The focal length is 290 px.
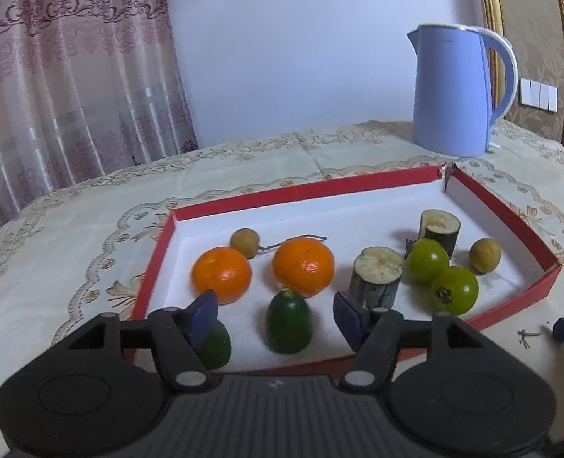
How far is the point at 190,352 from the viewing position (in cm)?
7.2

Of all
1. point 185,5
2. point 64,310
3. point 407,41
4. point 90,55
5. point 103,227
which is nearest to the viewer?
point 64,310

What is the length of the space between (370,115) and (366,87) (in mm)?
113

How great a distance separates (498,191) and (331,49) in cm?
88.1

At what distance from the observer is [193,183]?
429 millimetres

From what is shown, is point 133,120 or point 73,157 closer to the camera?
point 73,157

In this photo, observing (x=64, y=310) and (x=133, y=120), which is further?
(x=133, y=120)

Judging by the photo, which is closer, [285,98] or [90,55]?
[90,55]

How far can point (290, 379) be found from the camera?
0.06m

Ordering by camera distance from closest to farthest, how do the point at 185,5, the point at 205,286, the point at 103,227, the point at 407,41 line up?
the point at 205,286 → the point at 103,227 → the point at 407,41 → the point at 185,5

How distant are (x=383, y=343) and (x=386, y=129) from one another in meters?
0.57

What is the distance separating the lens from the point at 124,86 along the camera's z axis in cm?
91.3

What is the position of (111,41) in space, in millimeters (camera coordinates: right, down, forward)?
(-647, -717, 781)

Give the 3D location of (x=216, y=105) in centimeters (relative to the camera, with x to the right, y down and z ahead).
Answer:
(-28.7, -54.5, 116.9)

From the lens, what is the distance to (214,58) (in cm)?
104.0

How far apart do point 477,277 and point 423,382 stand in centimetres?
19.3

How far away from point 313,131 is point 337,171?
25.1cm

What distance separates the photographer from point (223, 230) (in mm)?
296

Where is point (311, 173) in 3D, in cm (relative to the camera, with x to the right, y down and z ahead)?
(4.2, -7.8, 40.0)

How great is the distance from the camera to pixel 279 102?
1.10 m

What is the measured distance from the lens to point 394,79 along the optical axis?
3.030 feet

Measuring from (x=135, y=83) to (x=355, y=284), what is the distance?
1.19 meters

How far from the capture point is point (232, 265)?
20.4 cm
